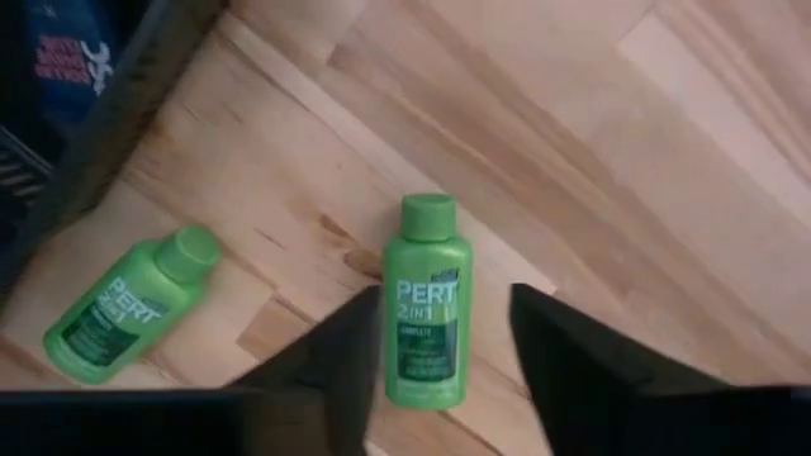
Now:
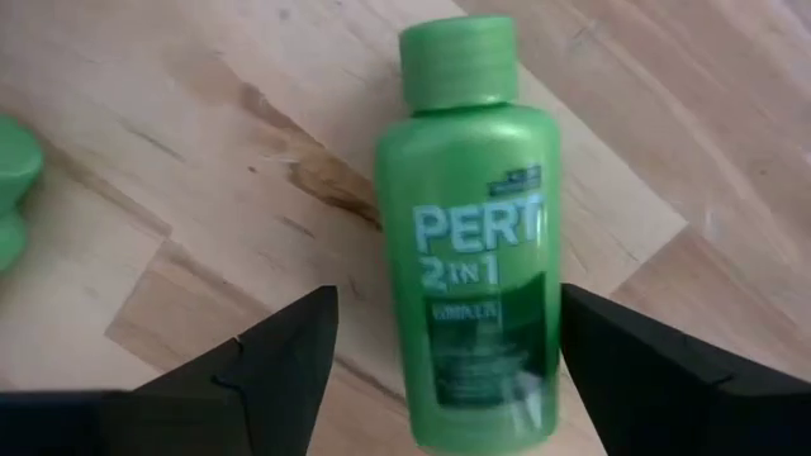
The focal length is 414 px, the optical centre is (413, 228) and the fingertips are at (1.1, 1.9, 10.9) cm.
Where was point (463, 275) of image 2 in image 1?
[415, 314]
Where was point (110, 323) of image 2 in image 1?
[239, 336]
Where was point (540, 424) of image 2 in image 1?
[451, 396]
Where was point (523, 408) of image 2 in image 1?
[443, 383]
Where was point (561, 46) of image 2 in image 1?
[485, 198]
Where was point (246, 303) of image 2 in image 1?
[310, 322]
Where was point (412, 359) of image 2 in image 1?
[389, 354]
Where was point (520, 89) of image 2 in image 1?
[457, 229]
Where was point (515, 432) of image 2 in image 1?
[437, 397]
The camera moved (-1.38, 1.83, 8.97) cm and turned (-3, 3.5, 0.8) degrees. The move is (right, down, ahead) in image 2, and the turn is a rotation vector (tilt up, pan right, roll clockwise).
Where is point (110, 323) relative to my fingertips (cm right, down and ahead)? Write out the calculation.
Same point in image 1: (239, 336)
Lens distortion: small
With the camera's turn undone = (239, 336) rotated by (3, -3.5, -0.8) degrees = (212, 318)
Shift in x = 212 − 110 = 102 px
Pixels from centre = 212 − 413 = -201 px
Depth = (focal length × move right − pixels from centre × move ahead) ÷ shift = (414 × (-1.38) − (-201) × 8.97) ÷ 102 = (-571.32 − (-1802.97)) ÷ 102 = 1231.65 ÷ 102 = 12.1 cm
Right of the camera = (x − centre x) × depth ÷ focal length = (110 − 413) × 12.1 ÷ 414 = -8.9 cm
Down from the camera = (y − centre y) × depth ÷ focal length = (323 − 228) × 12.1 ÷ 414 = 2.8 cm
Offset = (right, down, depth) − fingertips = (-8.9, 2.8, 12.1) − (1.1, 1.9, 10.9) = (-10.0, 0.9, 1.2) cm
Between the fingers? no
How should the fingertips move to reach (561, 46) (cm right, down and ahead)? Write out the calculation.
Same point in image 1: (485, 198)
Lens distortion: small
With the camera's turn undone = (485, 198) rotated by (3, -3.5, -0.8) degrees = (459, 176)
Shift in y = 176 − 46 = 130 px
Pixels from centre = 176 − 228 = -52 px
Depth = (focal length × move down − pixels from centre × move ahead) ÷ shift = (414 × 1.83 − (-52) × 8.97) ÷ 130 = (757.62 − (-466.44)) ÷ 130 = 1224.06 ÷ 130 = 9.4 cm
Right of the camera = (x − centre x) × depth ÷ focal length = (561 − 413) × 9.4 ÷ 414 = 3.4 cm
Down from the camera = (y − centre y) × depth ÷ focal length = (46 − 228) × 9.4 ÷ 414 = -4.1 cm
Offset = (right, down, depth) − fingertips = (3.4, -4.1, 9.4) − (1.1, 1.9, 10.9) = (2.3, -6.0, -1.5) cm
Between the fingers? no
